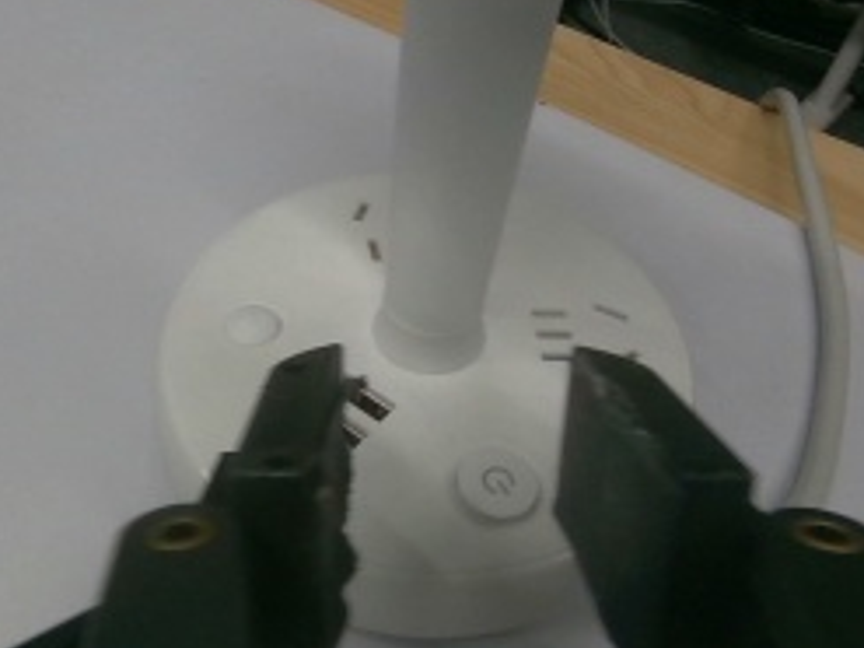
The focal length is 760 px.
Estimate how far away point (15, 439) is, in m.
0.177
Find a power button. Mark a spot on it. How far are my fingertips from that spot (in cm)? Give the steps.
Where the fingertips would meet: at (440, 415), depth: about 11.2 cm
Power button: at (498, 478), depth: about 14.3 cm
Forward = object depth - fingertip depth = 14.3 - 11.2 = 3.1 cm
Right of the fingertips: about 1.3 cm
Down from the fingertips: about 1.4 cm
Straight-line distance = sqrt(forward^2 + right^2 + down^2) = sqrt(3.1^2 + 1.3^2 + 1.4^2) = 3.6 cm
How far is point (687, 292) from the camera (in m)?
0.221
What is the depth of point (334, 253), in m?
0.179
